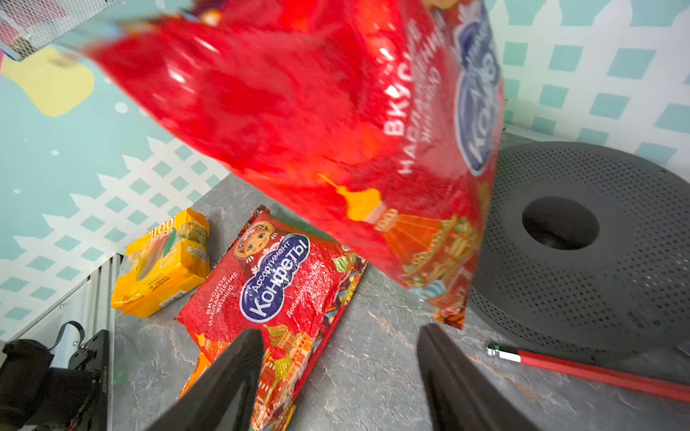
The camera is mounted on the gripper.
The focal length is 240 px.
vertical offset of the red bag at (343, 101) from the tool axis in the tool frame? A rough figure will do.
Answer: 8 cm up
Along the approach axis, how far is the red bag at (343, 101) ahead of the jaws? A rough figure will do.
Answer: 2 cm
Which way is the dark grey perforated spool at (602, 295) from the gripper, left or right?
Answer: Right
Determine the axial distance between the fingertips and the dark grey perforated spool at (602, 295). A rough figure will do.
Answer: 8 cm
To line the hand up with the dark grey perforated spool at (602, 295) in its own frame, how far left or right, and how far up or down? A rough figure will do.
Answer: 20 cm right, 5 cm down
